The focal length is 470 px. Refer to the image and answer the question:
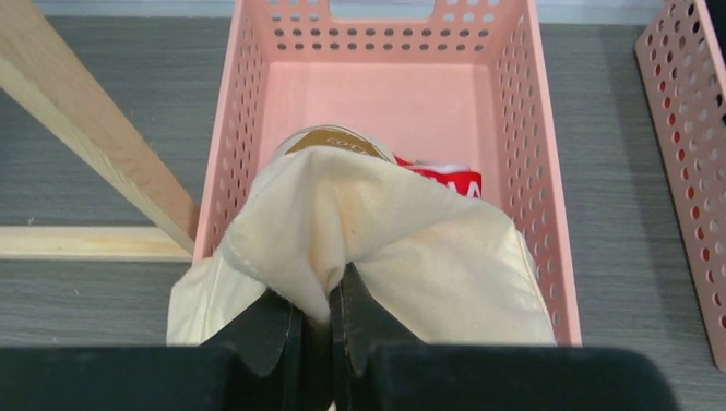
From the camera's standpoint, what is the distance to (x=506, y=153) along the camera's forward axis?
359mm

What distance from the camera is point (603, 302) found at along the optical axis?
340 mm

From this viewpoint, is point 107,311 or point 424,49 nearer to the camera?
point 107,311

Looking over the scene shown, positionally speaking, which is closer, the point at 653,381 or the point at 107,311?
the point at 653,381

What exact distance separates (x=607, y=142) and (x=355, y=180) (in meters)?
0.32

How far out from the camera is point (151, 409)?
30 millimetres

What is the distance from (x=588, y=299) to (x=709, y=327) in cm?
7.5

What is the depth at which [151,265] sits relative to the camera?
1.126 feet

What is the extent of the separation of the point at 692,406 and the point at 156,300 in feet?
1.21

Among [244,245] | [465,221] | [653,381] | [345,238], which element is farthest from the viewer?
[465,221]

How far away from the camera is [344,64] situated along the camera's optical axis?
408 millimetres

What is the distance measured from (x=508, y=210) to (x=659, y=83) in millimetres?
162

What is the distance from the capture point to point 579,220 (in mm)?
363

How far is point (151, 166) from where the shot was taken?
0.22 m

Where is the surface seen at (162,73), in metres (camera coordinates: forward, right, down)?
(0.410, -0.180, -0.118)

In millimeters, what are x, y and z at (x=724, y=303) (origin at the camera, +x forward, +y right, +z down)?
(314, 228, 63)

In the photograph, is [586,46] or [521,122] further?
[586,46]

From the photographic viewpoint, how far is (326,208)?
129 mm

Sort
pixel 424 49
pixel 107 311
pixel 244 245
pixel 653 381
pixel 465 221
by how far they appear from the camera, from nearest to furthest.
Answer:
1. pixel 653 381
2. pixel 244 245
3. pixel 465 221
4. pixel 107 311
5. pixel 424 49

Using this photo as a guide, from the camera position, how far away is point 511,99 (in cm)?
35.8

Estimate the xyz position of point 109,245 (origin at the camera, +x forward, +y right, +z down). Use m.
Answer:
(0.303, -0.170, 0.027)

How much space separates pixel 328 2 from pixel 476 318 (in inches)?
11.22

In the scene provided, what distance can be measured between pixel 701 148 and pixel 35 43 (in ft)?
1.25
